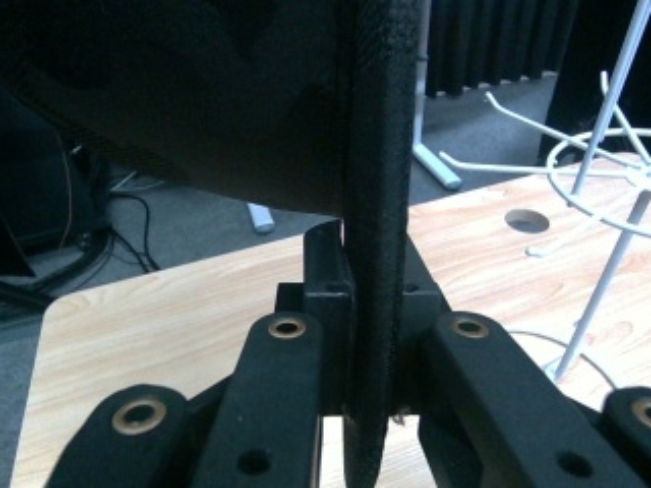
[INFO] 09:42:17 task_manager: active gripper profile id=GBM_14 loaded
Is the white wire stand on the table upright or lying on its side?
Upright

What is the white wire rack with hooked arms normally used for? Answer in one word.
Hanging

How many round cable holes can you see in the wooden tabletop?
I can see one round hole in the tabletop.

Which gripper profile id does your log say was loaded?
The log says the loaded gripper profile id was GBM_14.

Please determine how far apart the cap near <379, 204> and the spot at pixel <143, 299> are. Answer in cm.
44 cm

